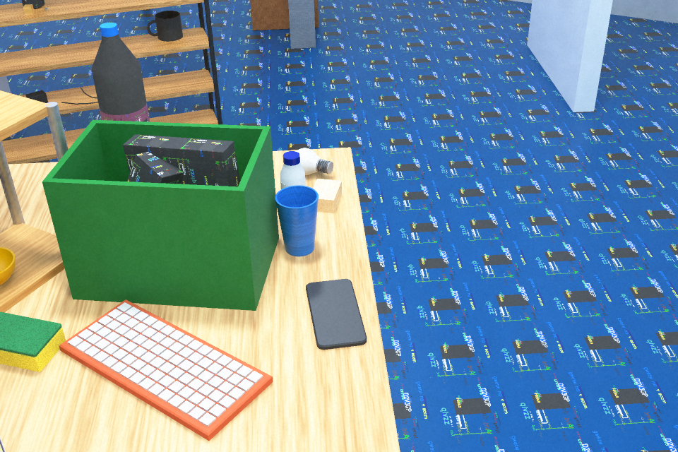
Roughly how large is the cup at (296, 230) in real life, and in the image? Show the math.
Physical size ~ 12.0 cm
Edges: (296, 185), (296, 256)
Size in the image = 256 - 185 = 71 px
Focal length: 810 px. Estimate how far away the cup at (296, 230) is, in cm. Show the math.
Distance = focal length * physical size / size in the image = 810 * 12.0 / 71 = 136.9 cm
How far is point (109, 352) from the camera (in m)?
1.18
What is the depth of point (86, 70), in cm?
362.5
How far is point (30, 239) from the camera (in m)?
1.42
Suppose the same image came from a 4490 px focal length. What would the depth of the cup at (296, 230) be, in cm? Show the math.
Distance = focal length * physical size / size in the image = 4490 * 12.0 / 71 = 758.9 cm
